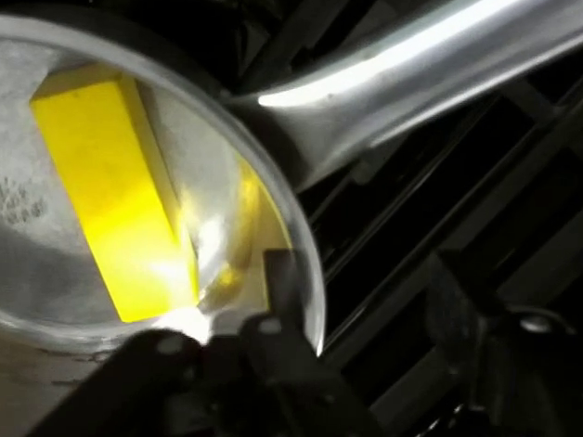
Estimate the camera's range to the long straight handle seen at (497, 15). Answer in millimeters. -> Close to 139 mm.
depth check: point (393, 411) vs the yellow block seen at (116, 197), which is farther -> Point (393, 411) is the more distant one.
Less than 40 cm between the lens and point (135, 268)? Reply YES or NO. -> YES
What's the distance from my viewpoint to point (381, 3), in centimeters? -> Its depth is about 22.2 cm.
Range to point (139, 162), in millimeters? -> 199 mm or so.
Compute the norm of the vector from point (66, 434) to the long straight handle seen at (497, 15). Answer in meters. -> 0.111 m
